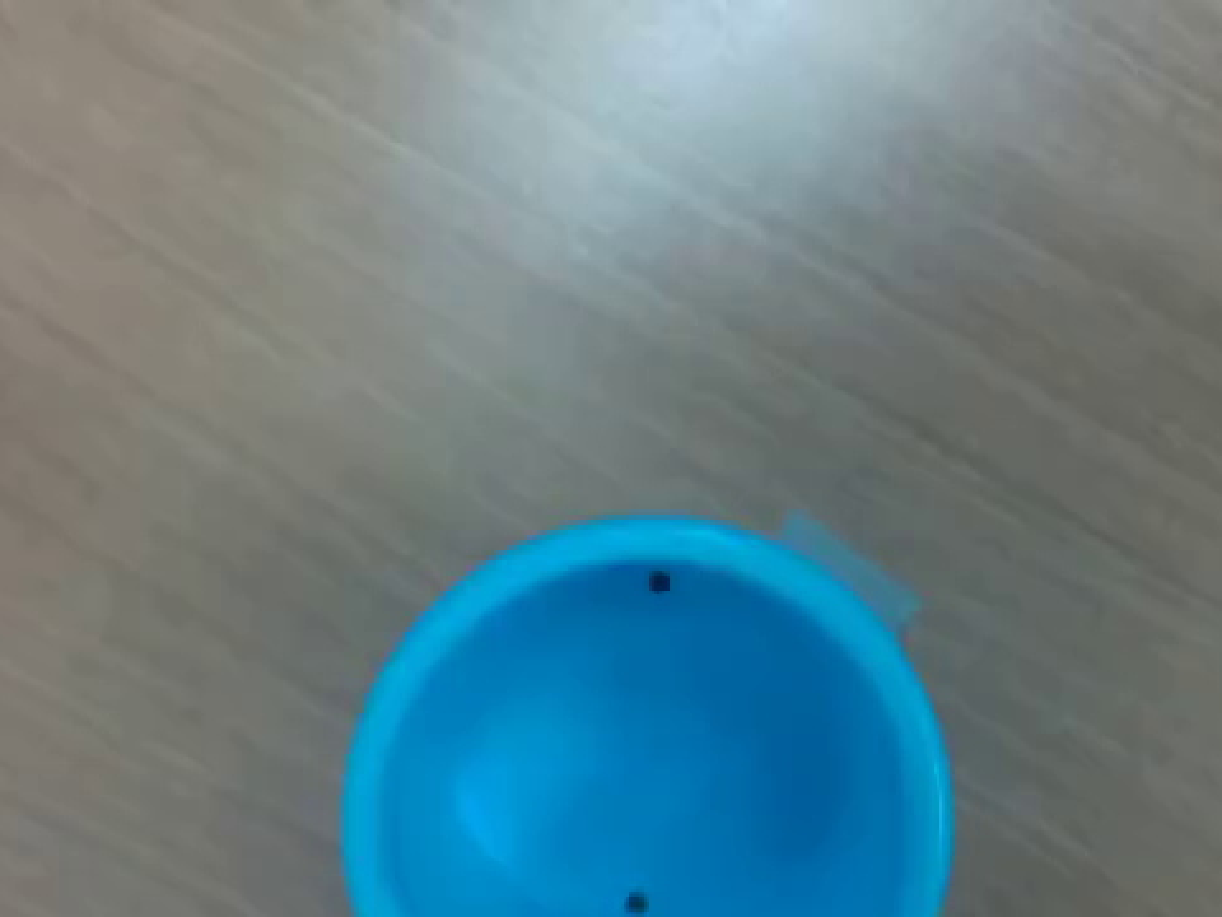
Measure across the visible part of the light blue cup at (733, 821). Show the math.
Real size ≈ 9.8 cm
Opposite edges: (344, 821), (948, 821)
Size in the image = 948 - 344 = 604 px
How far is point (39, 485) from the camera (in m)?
0.324
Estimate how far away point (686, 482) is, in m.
0.320
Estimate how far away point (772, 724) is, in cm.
31.8
